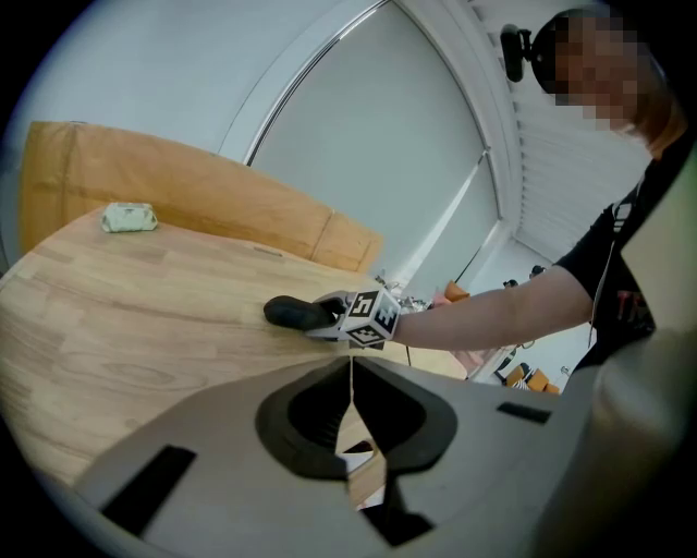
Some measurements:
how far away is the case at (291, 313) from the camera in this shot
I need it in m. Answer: roughly 0.319 m
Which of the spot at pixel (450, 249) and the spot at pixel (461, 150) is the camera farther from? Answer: the spot at pixel (450, 249)
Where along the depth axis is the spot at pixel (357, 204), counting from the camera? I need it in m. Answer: roughly 1.061 m
